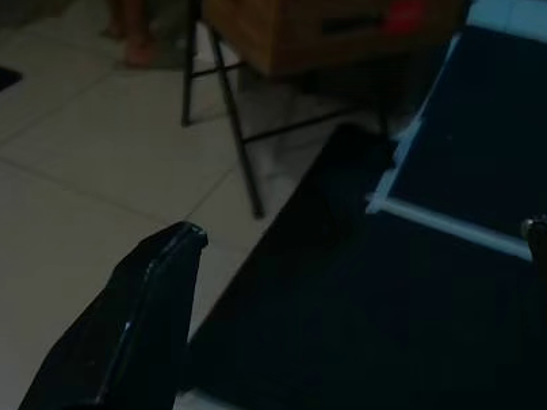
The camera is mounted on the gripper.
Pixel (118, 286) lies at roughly 3 inches from the camera.
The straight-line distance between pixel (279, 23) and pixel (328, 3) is 4 inches.
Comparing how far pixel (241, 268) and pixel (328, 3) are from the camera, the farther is pixel (241, 268).
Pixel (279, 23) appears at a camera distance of 35 inches.
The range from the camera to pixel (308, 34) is 37 inches.
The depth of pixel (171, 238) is 4 inches.
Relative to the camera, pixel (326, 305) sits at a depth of 42 inches.
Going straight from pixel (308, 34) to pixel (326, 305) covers 20 inches.
